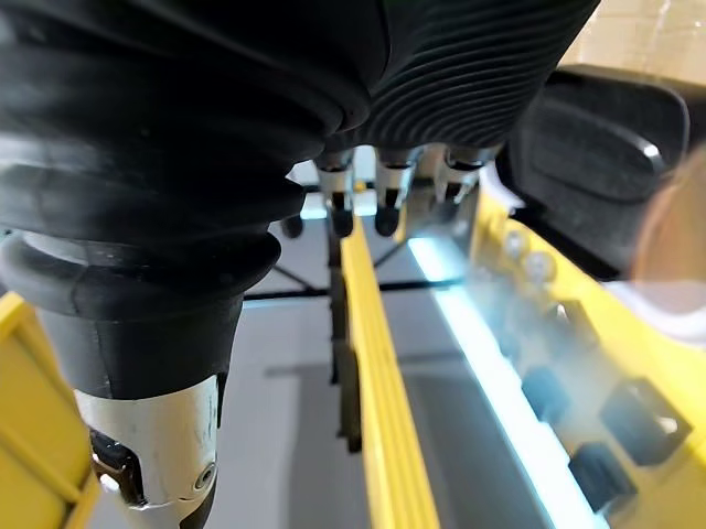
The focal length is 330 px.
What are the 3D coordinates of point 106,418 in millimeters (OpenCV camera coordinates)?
(-49, 28, 68)

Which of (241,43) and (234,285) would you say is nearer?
(241,43)

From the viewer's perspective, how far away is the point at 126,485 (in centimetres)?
7.8

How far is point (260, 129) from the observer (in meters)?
0.050

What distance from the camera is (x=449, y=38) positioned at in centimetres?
6.4

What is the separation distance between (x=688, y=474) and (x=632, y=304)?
1.405 feet

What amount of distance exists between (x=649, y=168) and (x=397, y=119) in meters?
0.249

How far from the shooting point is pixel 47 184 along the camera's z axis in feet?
0.145

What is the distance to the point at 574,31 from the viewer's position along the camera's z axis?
6.9 centimetres

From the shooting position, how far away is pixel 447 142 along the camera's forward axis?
106mm

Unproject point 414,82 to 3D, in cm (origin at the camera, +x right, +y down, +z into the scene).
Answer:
(1.6, -4.5, 7.6)

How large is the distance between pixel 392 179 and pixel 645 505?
30.09 inches

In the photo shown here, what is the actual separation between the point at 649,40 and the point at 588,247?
0.152 m

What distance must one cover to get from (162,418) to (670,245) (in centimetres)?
32.8

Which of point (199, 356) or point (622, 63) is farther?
point (622, 63)

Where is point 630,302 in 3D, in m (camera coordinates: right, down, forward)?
(0.244, 0.020, 0.285)

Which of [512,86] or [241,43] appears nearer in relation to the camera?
[241,43]

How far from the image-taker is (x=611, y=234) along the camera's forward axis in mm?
271

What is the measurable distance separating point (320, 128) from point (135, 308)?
0.044 m

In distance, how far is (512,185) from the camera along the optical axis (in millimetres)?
400

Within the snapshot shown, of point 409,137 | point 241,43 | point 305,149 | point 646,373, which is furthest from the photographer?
point 646,373

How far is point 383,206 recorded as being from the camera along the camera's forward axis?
0.580ft

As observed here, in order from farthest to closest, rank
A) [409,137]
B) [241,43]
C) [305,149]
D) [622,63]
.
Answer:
[622,63] → [409,137] → [305,149] → [241,43]
